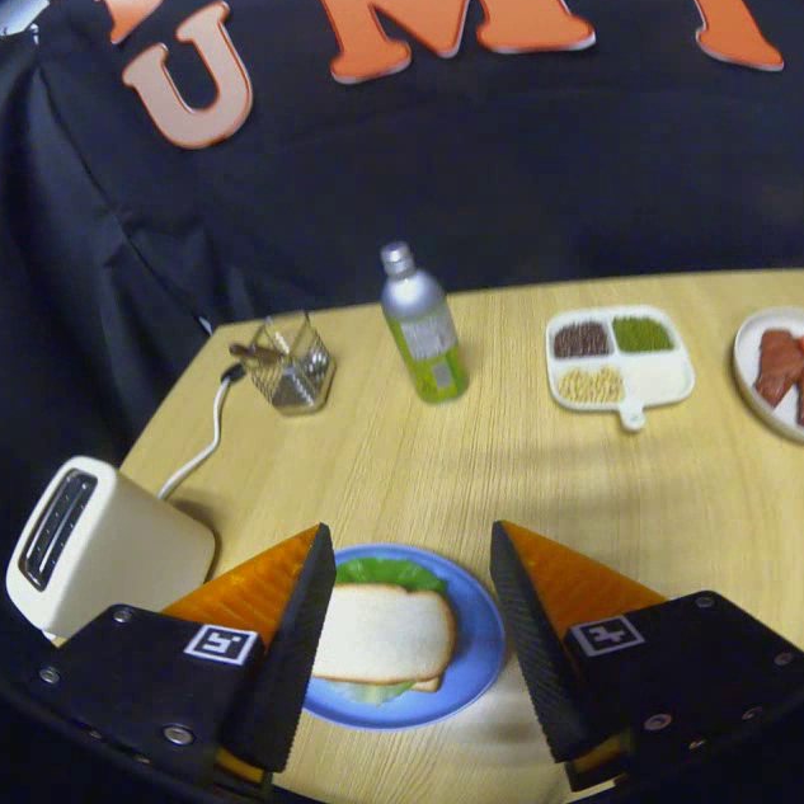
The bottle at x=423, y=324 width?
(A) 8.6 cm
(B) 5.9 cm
B
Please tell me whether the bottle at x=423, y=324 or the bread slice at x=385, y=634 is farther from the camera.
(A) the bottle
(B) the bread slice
A
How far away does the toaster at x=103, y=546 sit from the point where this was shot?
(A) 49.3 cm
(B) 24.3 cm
B
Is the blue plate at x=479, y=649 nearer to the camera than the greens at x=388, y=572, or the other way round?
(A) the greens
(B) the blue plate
B
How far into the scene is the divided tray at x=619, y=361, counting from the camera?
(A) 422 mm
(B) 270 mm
A
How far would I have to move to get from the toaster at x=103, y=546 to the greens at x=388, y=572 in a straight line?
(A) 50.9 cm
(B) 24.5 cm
B
